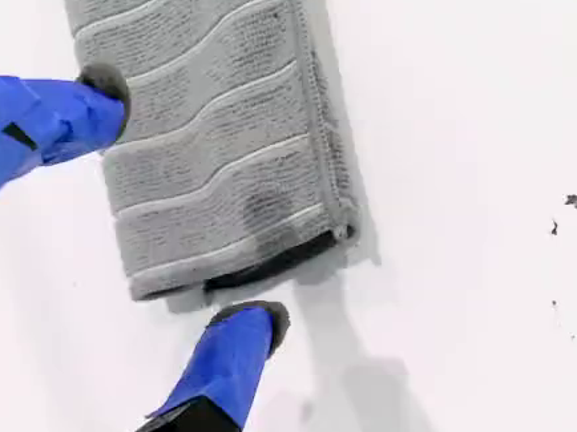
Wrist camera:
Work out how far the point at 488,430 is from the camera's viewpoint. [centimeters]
18.8 centimeters
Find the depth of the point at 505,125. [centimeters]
19.2 centimeters
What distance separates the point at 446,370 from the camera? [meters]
0.197 meters
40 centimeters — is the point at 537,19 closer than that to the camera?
yep
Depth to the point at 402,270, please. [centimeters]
20.7 centimeters
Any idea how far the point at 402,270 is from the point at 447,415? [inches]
2.0 inches
